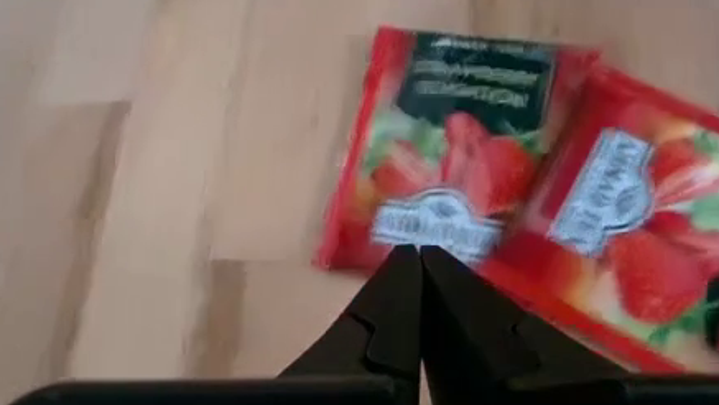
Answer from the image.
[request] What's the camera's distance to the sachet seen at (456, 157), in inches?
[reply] Depth: 5.8 inches.
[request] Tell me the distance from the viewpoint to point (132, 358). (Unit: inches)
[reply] Maybe 6.4 inches.
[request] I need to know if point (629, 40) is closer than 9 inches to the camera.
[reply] Yep.
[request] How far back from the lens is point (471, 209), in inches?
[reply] Depth: 5.5 inches.
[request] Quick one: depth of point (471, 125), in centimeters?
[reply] 14.7 centimeters from the camera.
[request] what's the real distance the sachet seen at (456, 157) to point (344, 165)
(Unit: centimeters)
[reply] Looks like 3.3 centimeters.
